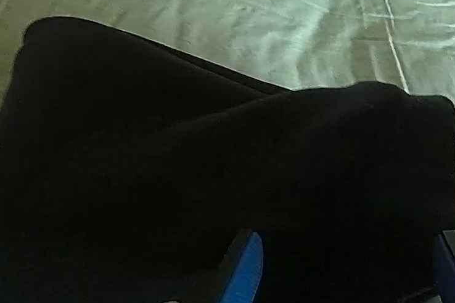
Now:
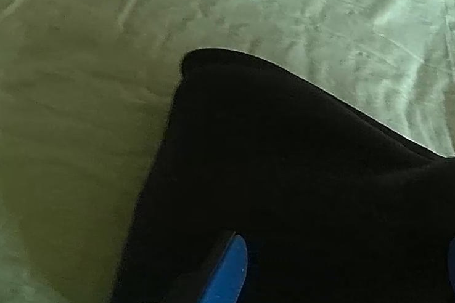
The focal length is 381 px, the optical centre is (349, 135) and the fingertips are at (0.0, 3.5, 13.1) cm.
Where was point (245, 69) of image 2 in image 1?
[66, 34]
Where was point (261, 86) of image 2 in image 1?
[77, 47]
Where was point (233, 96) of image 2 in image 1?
[52, 62]
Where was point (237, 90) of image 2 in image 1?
[56, 55]
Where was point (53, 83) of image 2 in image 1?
out of view
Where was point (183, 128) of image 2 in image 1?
[11, 101]
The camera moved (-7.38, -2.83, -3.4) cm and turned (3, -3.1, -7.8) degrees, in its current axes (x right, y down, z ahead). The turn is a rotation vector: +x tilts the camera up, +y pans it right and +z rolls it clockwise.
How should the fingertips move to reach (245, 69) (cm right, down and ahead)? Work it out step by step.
Match in image 1: (66, 34)
Lens distortion: too large to triangulate
Depth by eye ≈ 19.6 cm
Right of the camera ≈ -5.6 cm
Down from the camera ≈ -3.6 cm
Offset = (right, down, depth) - fingertips = (-5.6, -3.6, 19.6) - (0.0, 3.5, 13.1) = (-5.6, -7.1, 6.5) cm
Between the fingers? no
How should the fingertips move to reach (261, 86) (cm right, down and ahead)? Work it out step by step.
Match in image 1: (77, 47)
Lens distortion: too large to triangulate
Depth by eye ≈ 19.2 cm
Right of the camera = (x - centre x) · depth / focal length = (261 - 349) · 19.2 / 381 = -4.4 cm
Down from the camera = (y - centre y) · depth / focal length = (86 - 135) · 19.2 / 381 = -2.5 cm
Offset = (right, down, depth) - fingertips = (-4.4, -2.5, 19.2) - (0.0, 3.5, 13.1) = (-4.4, -6.0, 6.1) cm
Between the fingers? no
